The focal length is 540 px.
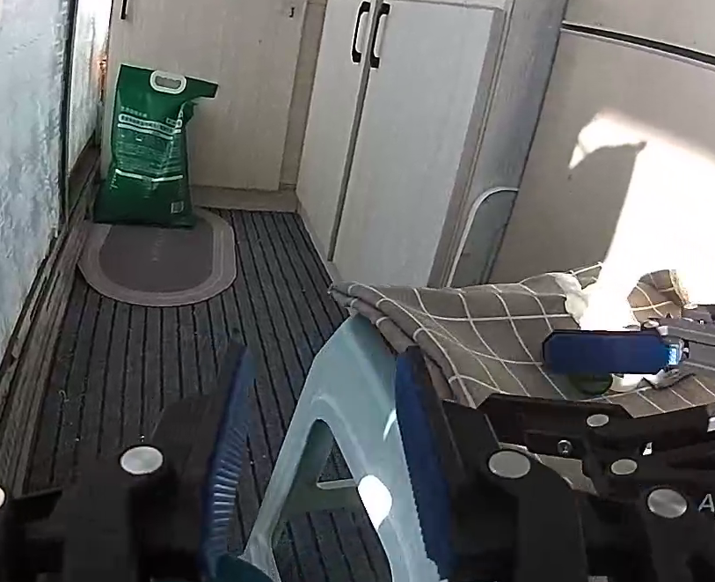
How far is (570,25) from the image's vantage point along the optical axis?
57.9 cm

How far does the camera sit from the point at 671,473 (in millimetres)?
113

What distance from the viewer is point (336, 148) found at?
1217 mm

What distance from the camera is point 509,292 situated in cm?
38.5

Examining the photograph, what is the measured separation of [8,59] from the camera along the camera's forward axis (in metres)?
0.521

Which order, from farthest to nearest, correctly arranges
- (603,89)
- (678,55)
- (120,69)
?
(120,69) > (603,89) > (678,55)

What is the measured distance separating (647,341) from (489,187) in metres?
0.560

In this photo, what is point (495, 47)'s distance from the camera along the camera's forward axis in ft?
2.097

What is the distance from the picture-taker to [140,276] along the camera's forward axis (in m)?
1.140

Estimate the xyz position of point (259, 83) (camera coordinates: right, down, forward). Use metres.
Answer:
(-0.268, -0.570, 1.398)

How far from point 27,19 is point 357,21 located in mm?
671

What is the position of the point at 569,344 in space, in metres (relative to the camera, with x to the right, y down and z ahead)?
(0.091, 0.025, 0.221)

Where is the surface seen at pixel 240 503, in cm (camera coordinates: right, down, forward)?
(-15.8, 30.1, 70.7)

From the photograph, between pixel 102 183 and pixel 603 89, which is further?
pixel 102 183

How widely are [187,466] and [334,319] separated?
1090 millimetres

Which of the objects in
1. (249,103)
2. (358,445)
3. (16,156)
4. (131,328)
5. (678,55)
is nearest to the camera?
(358,445)

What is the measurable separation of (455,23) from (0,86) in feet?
2.077

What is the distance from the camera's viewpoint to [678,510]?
0.229 feet

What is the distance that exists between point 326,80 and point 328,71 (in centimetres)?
2.6

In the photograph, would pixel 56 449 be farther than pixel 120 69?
No

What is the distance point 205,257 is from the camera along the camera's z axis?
50.70 inches

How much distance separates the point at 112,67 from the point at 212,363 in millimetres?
868

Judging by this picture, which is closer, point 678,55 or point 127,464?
point 127,464
